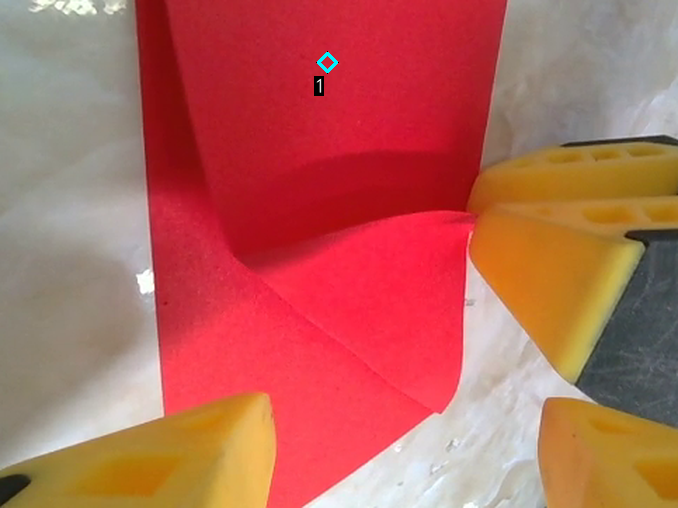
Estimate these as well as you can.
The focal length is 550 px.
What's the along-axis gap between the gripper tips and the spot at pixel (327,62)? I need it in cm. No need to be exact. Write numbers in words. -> Four centimetres
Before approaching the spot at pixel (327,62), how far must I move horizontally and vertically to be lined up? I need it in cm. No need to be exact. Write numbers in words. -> Two centimetres to the left / five centimetres up
